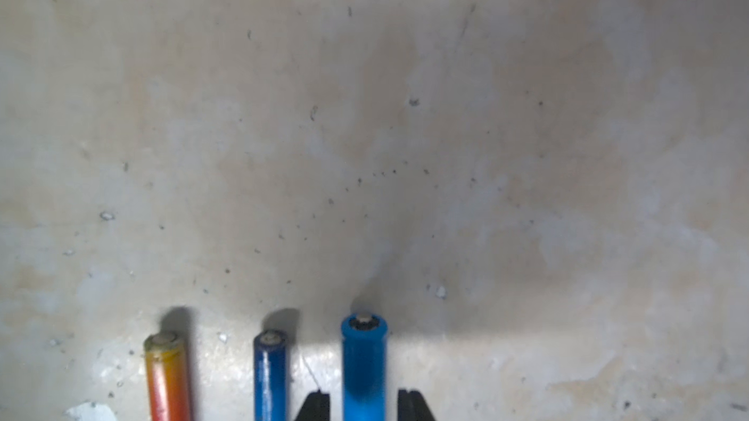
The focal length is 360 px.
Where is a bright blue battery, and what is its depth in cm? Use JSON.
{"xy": [364, 329], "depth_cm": 10.4}
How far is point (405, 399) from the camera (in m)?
0.088
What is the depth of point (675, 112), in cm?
11.2
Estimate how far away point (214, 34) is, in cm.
9.5
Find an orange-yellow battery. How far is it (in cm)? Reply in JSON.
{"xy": [162, 347], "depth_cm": 10.0}
